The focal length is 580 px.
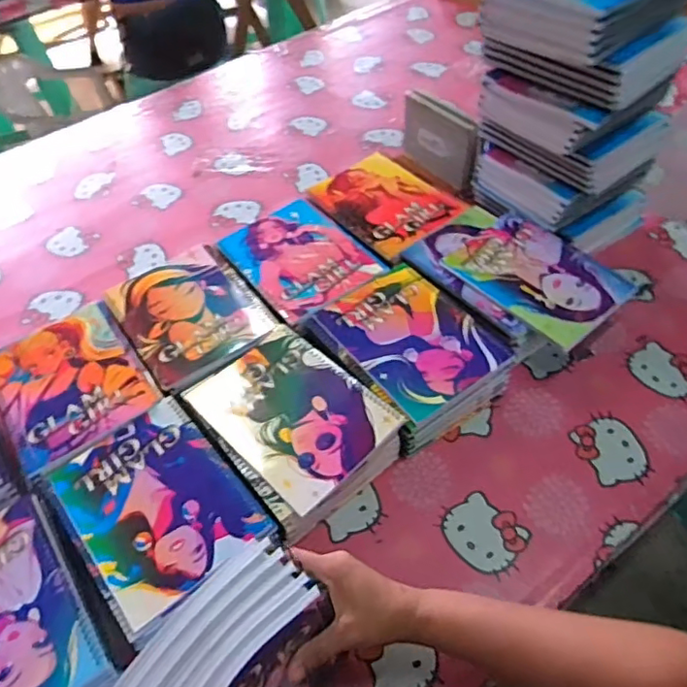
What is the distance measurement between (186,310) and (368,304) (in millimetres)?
230

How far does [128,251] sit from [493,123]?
0.585 meters

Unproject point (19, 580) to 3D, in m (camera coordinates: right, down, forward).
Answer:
(-0.299, 0.219, 0.531)

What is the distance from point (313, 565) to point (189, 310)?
39.0 cm

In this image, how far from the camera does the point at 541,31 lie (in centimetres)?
64.9

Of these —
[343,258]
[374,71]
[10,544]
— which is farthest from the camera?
[374,71]

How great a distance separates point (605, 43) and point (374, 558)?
594 mm

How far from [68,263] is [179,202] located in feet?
0.689

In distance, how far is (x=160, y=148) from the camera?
1.107 metres

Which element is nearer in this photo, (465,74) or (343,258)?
(343,258)

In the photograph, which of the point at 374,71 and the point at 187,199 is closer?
the point at 187,199

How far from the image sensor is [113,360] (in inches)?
27.10

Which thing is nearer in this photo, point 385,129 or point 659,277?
point 659,277

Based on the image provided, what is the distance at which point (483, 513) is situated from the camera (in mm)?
615

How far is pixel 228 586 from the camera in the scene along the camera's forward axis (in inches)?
15.44

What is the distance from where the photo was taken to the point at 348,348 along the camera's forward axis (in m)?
0.679

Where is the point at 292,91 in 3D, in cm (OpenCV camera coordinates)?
(-10.7, -52.5, 120.2)

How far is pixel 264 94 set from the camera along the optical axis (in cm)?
120.3

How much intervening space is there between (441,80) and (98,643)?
1.143 metres

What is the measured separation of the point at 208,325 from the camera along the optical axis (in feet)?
2.340

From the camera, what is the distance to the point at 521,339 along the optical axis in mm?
702

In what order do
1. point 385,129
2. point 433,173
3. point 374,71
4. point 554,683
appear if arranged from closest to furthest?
point 554,683, point 433,173, point 385,129, point 374,71

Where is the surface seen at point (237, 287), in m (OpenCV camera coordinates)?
(-0.139, -0.073, 0.753)
